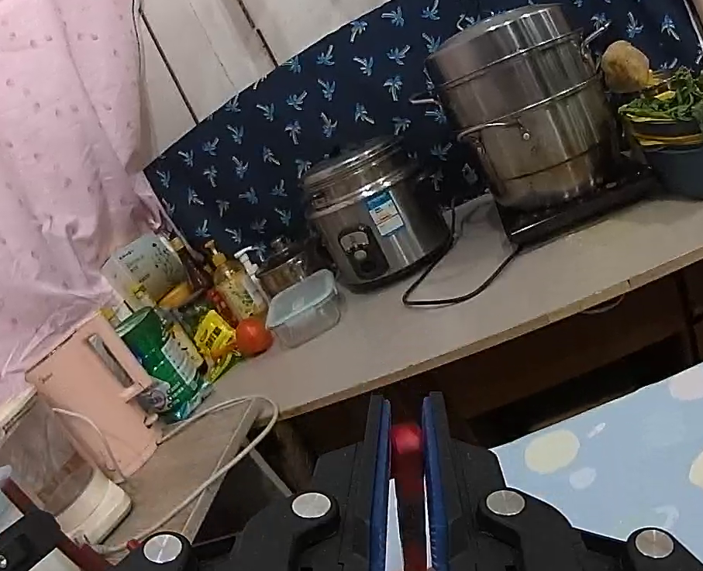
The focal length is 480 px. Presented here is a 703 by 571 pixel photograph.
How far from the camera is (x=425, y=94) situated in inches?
40.57

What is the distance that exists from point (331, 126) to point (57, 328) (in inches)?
30.07

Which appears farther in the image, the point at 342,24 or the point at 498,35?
the point at 342,24

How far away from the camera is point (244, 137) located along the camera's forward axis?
1.16m

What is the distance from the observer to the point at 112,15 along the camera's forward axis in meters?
1.07

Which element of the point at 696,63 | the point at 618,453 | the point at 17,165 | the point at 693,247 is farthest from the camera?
the point at 17,165

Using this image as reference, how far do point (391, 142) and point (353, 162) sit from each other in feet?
0.29

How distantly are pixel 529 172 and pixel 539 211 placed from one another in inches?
2.83

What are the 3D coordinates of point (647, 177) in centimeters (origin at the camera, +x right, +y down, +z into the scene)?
(48.0, -18.2, 66.6)

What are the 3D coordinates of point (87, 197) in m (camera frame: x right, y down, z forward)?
(-0.649, -0.213, 1.033)

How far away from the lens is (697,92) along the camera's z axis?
49.2 cm

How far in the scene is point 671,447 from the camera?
320mm

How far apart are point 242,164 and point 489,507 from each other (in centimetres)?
121.5

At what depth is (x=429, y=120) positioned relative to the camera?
3.480 feet

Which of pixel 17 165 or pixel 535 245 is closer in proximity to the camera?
pixel 535 245

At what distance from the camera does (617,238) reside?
629mm

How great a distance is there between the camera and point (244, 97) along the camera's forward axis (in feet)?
3.63

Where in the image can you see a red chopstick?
(408, 470)
